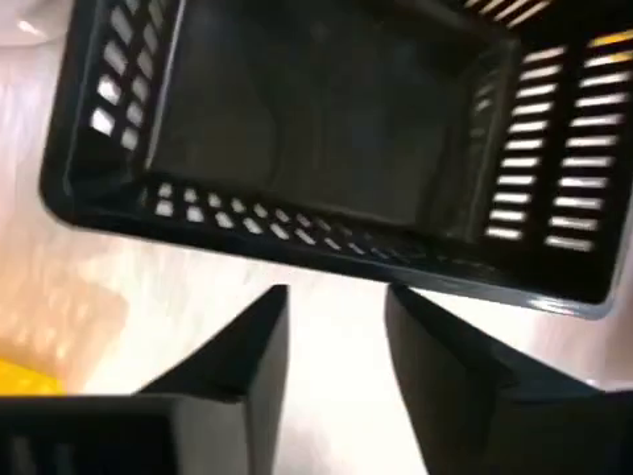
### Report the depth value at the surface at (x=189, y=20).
14.1 cm.

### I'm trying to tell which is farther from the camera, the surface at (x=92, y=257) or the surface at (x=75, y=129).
The surface at (x=92, y=257).

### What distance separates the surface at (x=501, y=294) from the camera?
11.8 cm.

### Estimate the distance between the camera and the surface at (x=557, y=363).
24.4 cm.

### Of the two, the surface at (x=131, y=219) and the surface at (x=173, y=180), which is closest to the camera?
The surface at (x=131, y=219).

